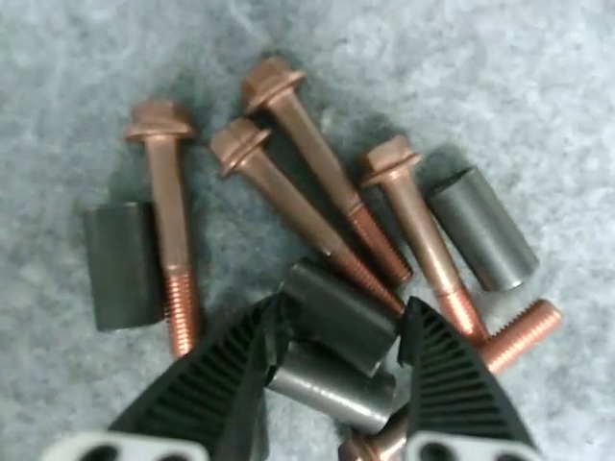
depth difference (the spot at x=385, y=200 farther than the spot at x=508, y=413): 36 millimetres
est. distance the spot at x=508, y=413 to the sleeve @ x=338, y=313: 46 millimetres
dist the spot at x=385, y=200 to the spot at x=86, y=189: 81 millimetres
the sleeve @ x=338, y=313 observed depth: 115 millimetres
